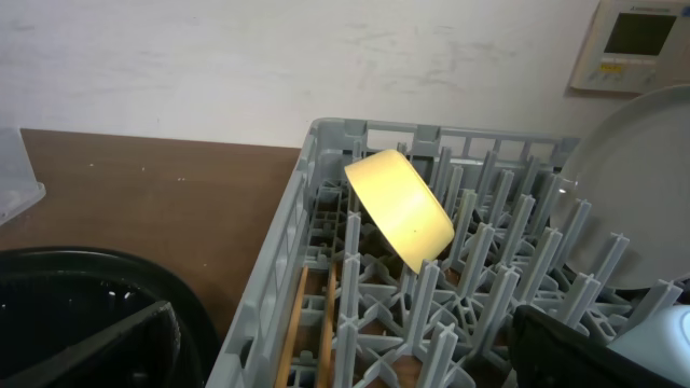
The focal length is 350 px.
Can you measure the surface at (98, 149) to the surface at (248, 74)?
0.283 meters.
Can you measure the surface at (348, 128) to the surface at (265, 155)?
0.192 meters.
Can you measure the surface at (418, 370) to the surface at (398, 43)?
0.459 meters.
Distance of the surface at (248, 74) from camera < 1 meter? (yes/no)
Yes.
Compute the depth of the surface at (265, 155) in camera coordinates.
0.595 meters.
Give me the depth of the surface at (398, 43).
0.540 meters.
The surface at (418, 370) vs the surface at (348, 128): is the first one farther from the camera? (yes/no)
No.
